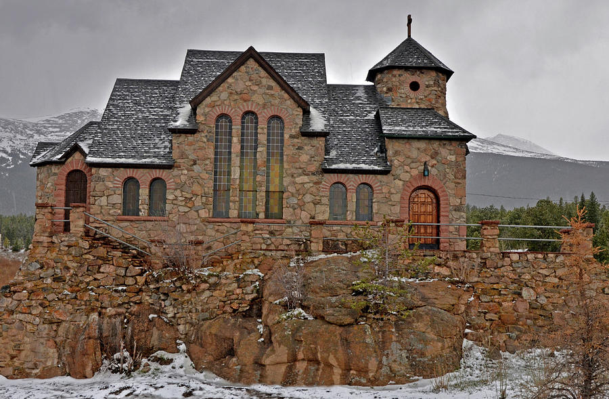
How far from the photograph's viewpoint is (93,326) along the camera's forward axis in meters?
16.2

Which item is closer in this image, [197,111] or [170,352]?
[170,352]

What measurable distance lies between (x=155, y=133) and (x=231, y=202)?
4922 mm

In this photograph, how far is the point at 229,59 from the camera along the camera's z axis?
25.4 metres

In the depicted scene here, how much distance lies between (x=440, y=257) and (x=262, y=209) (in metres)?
7.57

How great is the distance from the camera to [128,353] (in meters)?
15.9

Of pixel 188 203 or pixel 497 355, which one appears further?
pixel 188 203

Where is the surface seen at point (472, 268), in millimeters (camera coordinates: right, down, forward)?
(5753, 2361, 17234)

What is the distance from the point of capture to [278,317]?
50.6 ft

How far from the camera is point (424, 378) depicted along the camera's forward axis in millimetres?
14297

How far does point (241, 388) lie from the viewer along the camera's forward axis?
14.3 metres

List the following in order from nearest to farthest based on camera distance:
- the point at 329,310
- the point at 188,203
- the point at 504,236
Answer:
the point at 329,310, the point at 188,203, the point at 504,236

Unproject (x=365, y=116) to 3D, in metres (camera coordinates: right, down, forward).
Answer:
(2.91, -3.92, 23.91)

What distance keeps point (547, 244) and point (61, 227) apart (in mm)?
26904

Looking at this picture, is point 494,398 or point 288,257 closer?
point 494,398

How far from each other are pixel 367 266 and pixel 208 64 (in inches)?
567

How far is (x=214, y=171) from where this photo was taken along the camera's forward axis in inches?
837

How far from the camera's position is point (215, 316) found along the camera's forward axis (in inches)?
650

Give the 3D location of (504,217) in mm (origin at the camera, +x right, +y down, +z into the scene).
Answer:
(17241, 1575, 43438)

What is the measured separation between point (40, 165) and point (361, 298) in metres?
16.2

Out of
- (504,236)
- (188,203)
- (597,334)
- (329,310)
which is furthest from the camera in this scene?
(504,236)

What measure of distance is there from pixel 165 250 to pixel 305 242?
5.46 metres

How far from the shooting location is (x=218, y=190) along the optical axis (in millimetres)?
21188
